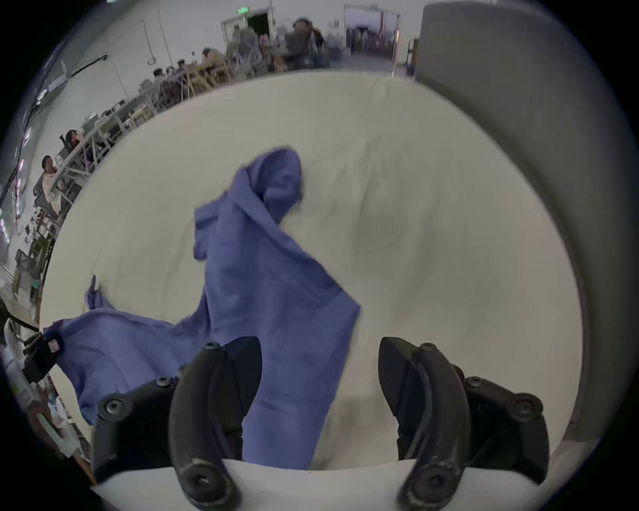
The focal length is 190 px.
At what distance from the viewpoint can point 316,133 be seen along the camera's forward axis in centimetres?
28.4

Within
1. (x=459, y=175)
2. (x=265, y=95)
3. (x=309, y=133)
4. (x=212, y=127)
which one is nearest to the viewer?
(x=459, y=175)

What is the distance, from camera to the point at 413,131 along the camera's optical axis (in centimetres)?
29.2

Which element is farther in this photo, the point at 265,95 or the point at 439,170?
the point at 265,95

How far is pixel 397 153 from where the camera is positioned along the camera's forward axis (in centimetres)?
25.1

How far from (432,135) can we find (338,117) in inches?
7.77

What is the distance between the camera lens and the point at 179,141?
0.343 m

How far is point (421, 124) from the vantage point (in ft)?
1.020

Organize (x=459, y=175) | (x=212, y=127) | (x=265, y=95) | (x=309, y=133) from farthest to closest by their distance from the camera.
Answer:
(x=265, y=95)
(x=212, y=127)
(x=309, y=133)
(x=459, y=175)

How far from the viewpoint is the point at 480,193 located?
214 millimetres

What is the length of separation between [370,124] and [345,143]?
0.100 m

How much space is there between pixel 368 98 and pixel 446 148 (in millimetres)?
275

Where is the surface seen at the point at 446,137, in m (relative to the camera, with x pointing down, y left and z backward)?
(-0.249, -0.269, -0.289)

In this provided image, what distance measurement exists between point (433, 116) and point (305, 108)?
12.91 inches

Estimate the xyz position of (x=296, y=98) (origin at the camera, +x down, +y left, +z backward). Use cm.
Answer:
(-42.1, 6.3, -39.2)

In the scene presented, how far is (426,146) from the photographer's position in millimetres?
266

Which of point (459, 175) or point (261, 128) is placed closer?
point (459, 175)

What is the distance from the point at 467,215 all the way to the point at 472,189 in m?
0.068

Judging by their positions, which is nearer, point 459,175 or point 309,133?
point 459,175

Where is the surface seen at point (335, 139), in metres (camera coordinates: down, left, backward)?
(-0.189, -0.026, -0.271)

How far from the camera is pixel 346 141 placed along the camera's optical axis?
269 millimetres

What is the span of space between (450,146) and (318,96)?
1.189 feet

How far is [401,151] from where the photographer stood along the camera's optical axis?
255mm
